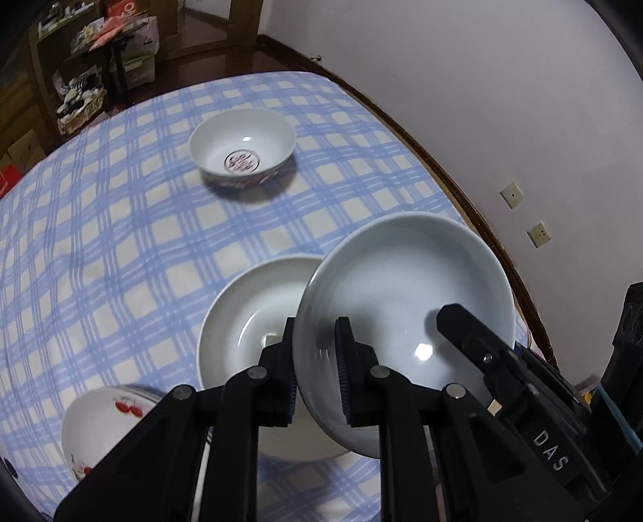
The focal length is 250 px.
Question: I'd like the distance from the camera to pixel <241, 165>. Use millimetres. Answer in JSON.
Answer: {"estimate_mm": 263}

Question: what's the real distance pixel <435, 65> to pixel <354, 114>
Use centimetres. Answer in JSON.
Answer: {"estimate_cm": 76.8}

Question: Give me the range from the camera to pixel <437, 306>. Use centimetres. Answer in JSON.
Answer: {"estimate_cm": 13.2}

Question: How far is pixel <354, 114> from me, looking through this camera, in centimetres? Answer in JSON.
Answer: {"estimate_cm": 39.0}

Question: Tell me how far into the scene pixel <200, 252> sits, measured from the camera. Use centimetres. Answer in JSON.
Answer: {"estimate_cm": 21.8}

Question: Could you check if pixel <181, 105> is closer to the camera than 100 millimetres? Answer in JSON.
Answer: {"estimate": false}

